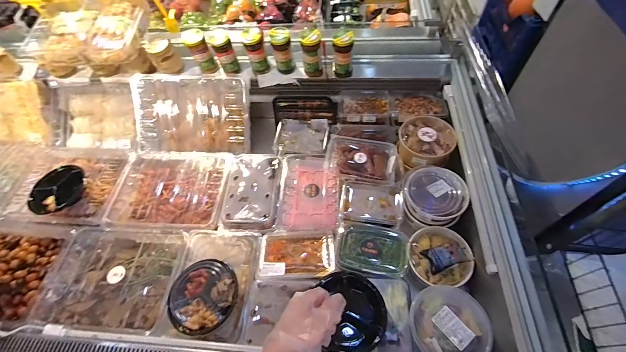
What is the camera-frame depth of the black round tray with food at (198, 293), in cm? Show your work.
Edge pixels: (202, 260), (202, 335)
Real size parallel to the image plane ≈ 18.8 cm
Size in pixels = 335 − 260 = 75 px
Focal length ≈ 300 px
Depth = focal length × real size ÷ size in pixels = 300 × 18.8 ÷ 75 = 75.2 cm
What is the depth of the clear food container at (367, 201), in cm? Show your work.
Edge pixels: (339, 200), (403, 208)
Real size parallel to the image plane ≈ 18.2 cm
Size in pixels = √((403 − 339)² + (208 − 200)²) = 64 px
Depth = focal length × real size ÷ size in pixels = 300 × 18.2 ÷ 64 = 85.3 cm
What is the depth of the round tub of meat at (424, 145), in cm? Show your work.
Edge pixels: (397, 142), (457, 142)
Real size parallel to the image plane ≈ 18.4 cm
Size in pixels = 457 − 397 = 60 px
Depth = focal length × real size ÷ size in pixels = 300 × 18.4 ÷ 60 = 92.0 cm
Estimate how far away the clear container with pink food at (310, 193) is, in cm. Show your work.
Edge pixels: (307, 155), (307, 230)
Real size parallel to the image plane ≈ 22.4 cm
Size in pixels = 230 − 155 = 75 px
Depth = focal length × real size ÷ size in pixels = 300 × 22.4 ÷ 75 = 89.6 cm
